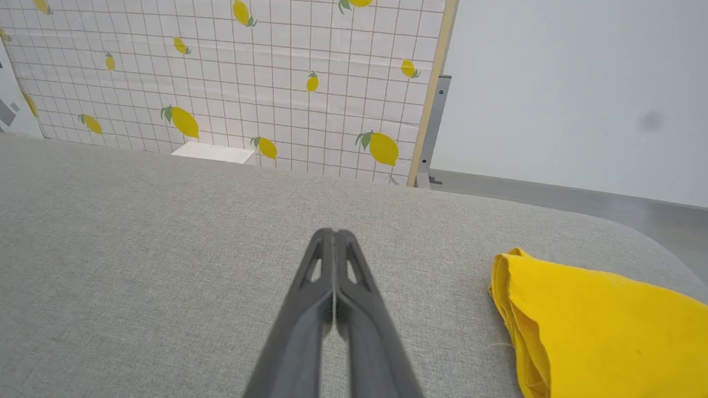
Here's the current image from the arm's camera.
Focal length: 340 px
**Question:** Between the point at 439,133 and the point at 58,239, which is nearer the lens? Use a full sentence.
**Answer:** Between the point at 439,133 and the point at 58,239, the nearer to the camera turns out to be the point at 58,239.

**Question:** Between the point at 541,223 and the point at 261,133, which is nearer the lens? Use a full sentence.
**Answer:** Between the point at 541,223 and the point at 261,133, the nearer to the camera turns out to be the point at 541,223.

**Question:** camera to the point at 504,129 distance pls
Use a full sentence.
**Answer:** The distance from the camera to the point at 504,129 comes out to 1040 millimeters.

